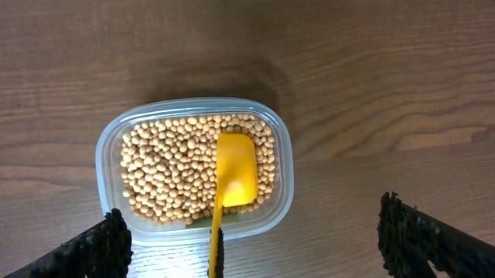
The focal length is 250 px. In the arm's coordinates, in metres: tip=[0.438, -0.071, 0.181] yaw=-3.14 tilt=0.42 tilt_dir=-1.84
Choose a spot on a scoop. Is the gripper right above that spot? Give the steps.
Scoop: at (236, 154)
Going straight down, the gripper lands at: (228, 176)
Error right in the picture ≈ 0.007 m
Error up in the picture ≈ 0.019 m
Picture right, in the arm's axes = (cos(yaw), sin(yaw)) = (cos(-3.14), sin(-3.14)) = (-1.000, -0.002)
Picture up, in the arm's axes = (-sin(yaw), cos(yaw)) = (0.002, -1.000)
Move = error right * picture right + error up * picture up = 0.007 * (-1.000, -0.002) + 0.019 * (0.002, -1.000) = (-0.007, -0.019) m
Goal = tip + move = (0.438, -0.071) + (-0.007, -0.019) = (0.431, -0.090) m
Length of the move = sqrt((-0.007)^2 + (-0.019)^2) = 0.02025 m
Lined up (within 0.02 m)? 0.02025 >= 0.02, so no
